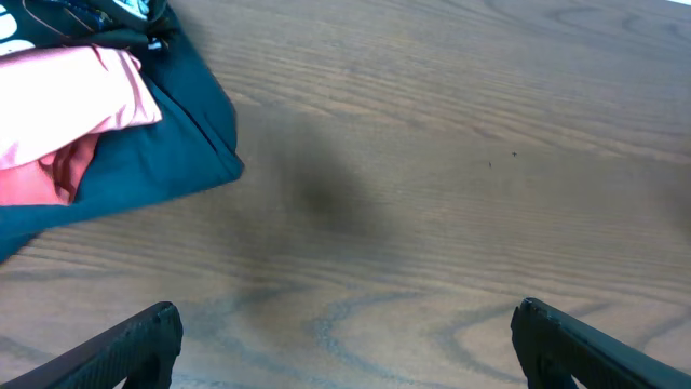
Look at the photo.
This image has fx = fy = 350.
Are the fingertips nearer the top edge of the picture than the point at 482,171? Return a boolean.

False

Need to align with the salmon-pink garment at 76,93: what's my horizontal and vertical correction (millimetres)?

Left 171 millimetres and up 34 millimetres

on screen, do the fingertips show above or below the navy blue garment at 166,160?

Below

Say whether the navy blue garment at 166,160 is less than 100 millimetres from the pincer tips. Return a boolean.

False

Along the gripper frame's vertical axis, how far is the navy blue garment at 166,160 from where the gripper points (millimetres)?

Down 25 millimetres

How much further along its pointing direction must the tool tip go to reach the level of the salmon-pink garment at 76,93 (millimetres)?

153 millimetres

